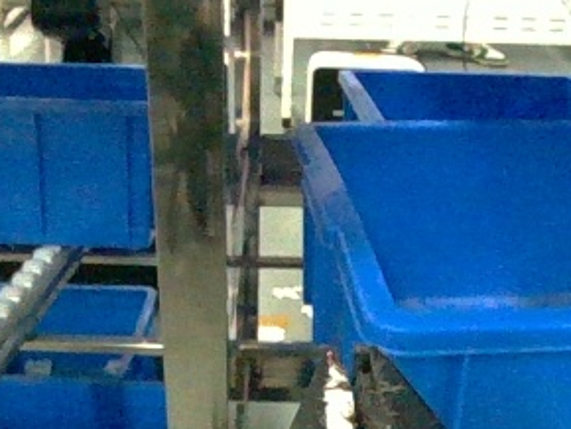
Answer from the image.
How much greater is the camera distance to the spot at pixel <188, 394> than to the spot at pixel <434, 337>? Around 11.2 cm
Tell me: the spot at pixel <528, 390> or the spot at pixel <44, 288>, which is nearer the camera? The spot at pixel <528, 390>
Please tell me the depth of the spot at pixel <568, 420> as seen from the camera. Around 39.5 cm
